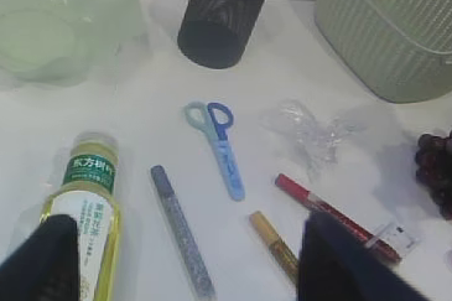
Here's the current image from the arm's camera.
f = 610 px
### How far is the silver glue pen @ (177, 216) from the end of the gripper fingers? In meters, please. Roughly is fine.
0.40 m

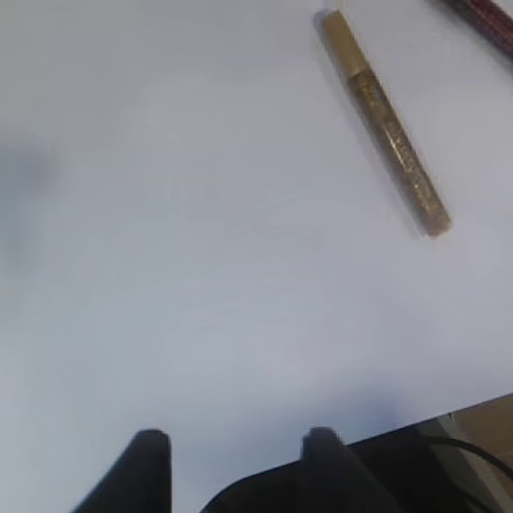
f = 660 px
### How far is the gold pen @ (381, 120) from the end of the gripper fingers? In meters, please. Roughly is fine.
0.27 m

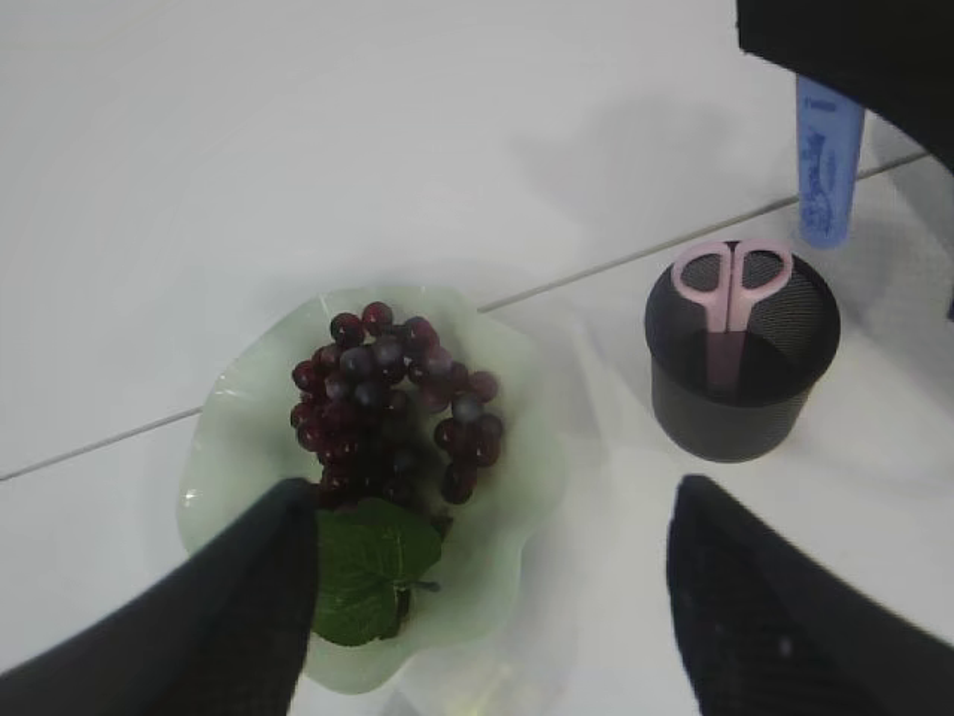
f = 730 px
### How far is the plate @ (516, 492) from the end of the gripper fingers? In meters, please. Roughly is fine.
0.29 m

